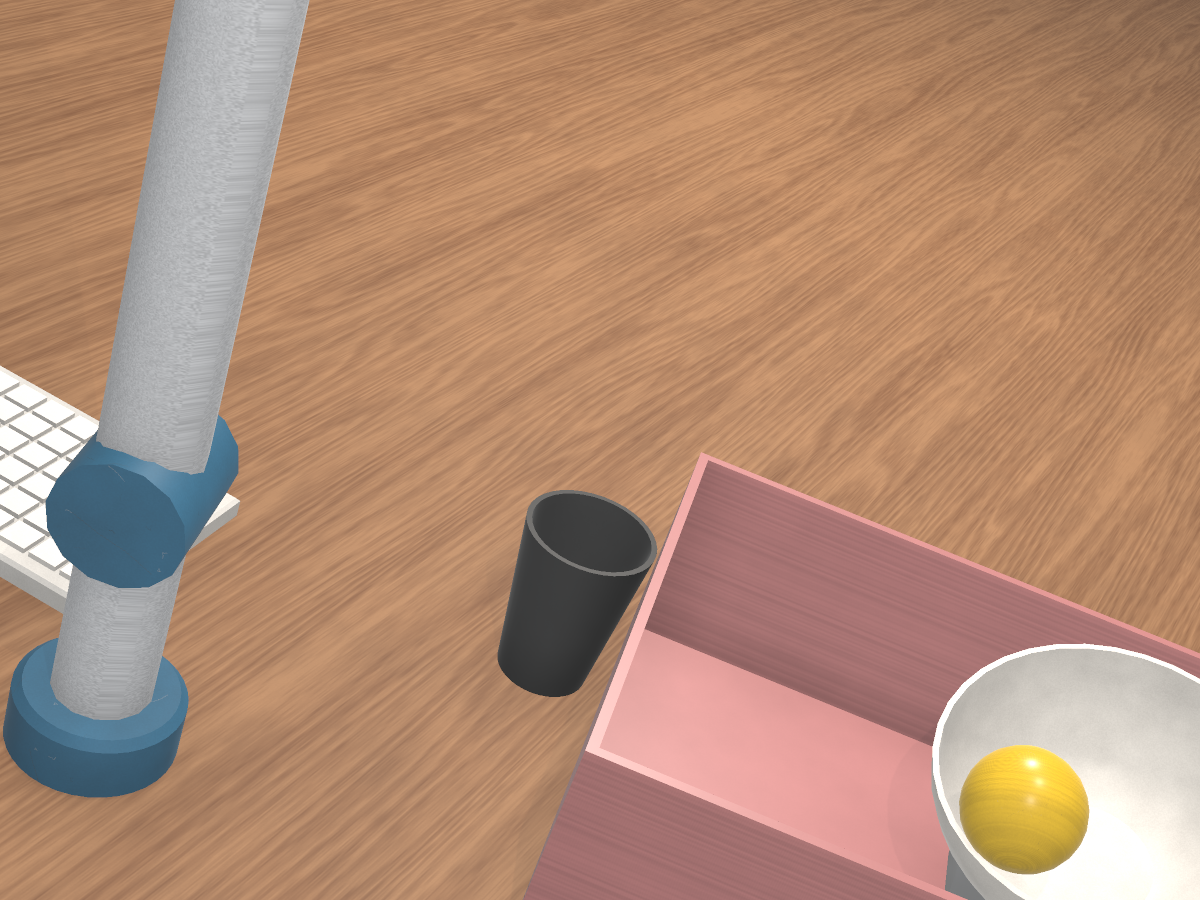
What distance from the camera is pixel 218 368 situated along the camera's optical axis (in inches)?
28.03

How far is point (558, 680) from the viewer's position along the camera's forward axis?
94.7cm

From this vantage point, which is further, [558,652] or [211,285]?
[558,652]

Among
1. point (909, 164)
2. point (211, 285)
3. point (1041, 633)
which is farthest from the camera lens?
point (909, 164)

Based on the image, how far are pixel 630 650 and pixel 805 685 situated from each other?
23.4 cm

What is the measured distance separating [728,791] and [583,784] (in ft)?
0.643

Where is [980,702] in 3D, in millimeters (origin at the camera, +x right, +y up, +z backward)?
(188, -125, -902)

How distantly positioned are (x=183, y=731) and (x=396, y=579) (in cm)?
17.6

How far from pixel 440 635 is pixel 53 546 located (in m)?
0.203

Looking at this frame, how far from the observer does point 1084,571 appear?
1.232m

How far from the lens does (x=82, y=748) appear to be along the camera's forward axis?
78.3cm

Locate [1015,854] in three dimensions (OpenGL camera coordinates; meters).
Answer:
(0.181, -0.176, -0.795)

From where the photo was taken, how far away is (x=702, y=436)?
1.223 metres

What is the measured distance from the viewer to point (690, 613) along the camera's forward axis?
1011mm

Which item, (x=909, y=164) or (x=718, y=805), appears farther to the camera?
(x=909, y=164)

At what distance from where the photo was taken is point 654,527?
1116mm

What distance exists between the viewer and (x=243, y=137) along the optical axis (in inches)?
25.61
